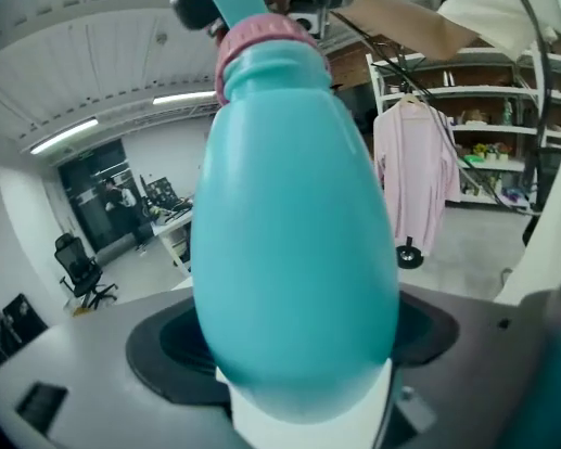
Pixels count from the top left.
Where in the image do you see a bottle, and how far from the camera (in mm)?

x=293, y=251, 52 mm

